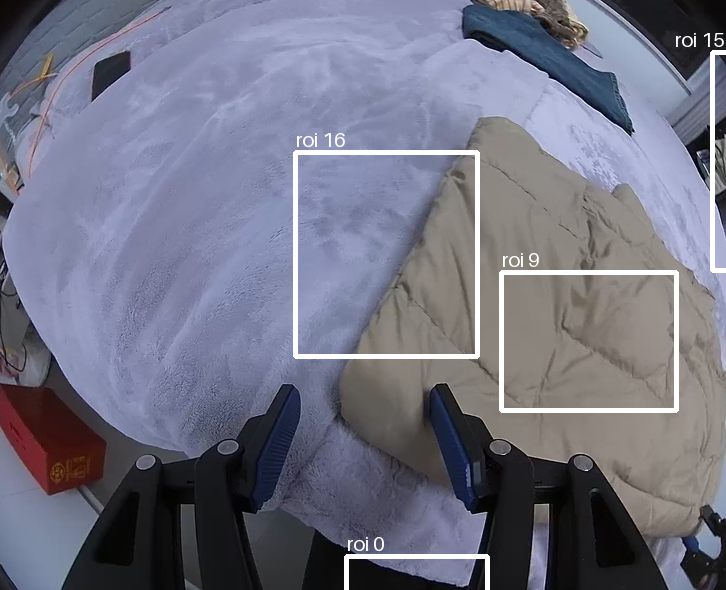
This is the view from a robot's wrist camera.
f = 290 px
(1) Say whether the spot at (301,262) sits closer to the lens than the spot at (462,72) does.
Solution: yes
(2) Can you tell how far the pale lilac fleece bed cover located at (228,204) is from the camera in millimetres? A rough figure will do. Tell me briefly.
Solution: About 183 millimeters from the camera.
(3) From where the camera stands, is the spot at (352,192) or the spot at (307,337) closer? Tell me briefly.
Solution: The spot at (307,337), by the look of it.
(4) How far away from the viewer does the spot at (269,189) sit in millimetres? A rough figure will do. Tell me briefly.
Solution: 191 millimeters or so.
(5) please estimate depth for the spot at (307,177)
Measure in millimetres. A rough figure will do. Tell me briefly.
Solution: Looks like 199 millimeters.
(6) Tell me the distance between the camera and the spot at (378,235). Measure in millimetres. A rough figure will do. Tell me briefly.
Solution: About 193 millimeters from the camera.
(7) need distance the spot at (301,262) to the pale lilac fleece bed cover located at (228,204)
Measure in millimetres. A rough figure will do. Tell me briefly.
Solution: Straight line: 71 millimeters.
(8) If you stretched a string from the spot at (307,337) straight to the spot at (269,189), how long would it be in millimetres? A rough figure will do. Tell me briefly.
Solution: Approximately 108 millimeters.
